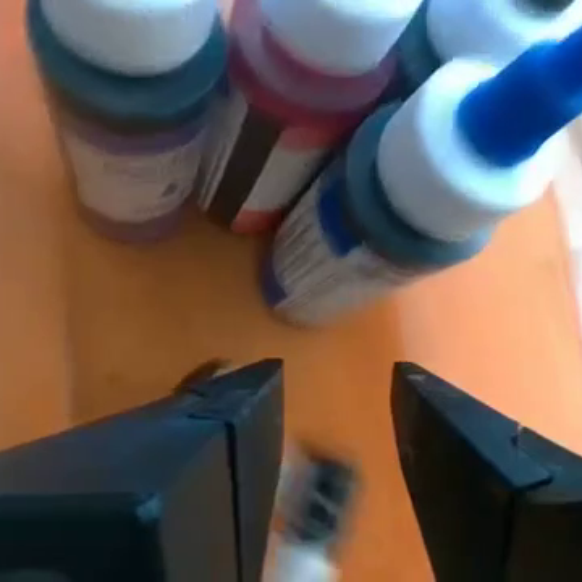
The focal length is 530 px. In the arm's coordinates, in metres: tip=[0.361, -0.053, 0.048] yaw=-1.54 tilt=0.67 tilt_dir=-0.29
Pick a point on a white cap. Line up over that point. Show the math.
White cap: pixel (134, 37)
Going straight down, the gripper lands at: (283, 400)
Gap right in the picture ≈ -0.045 m
Gap up in the picture ≈ 0.052 m
Picture right, in the arm's axes = (cos(yaw), sin(yaw)) = (cos(-1.54), sin(-1.54)) = (0.031, -1.000)
Picture up, in the arm's axes = (-sin(yaw), cos(yaw)) = (1.000, 0.031)
Move = gap right × picture right + gap up × picture up = -0.045 × (0.031, -1.000) + 0.052 × (1.000, 0.031) = (0.051, 0.047) m
Goal = tip + move = (0.361, -0.053) + (0.051, 0.047) = (0.412, -0.006) m
Length of the move = √(0.051² + 0.047²) = 0.069 m
Lined up already (within 0.02 m)? 0.069 ≥ 0.02, so no
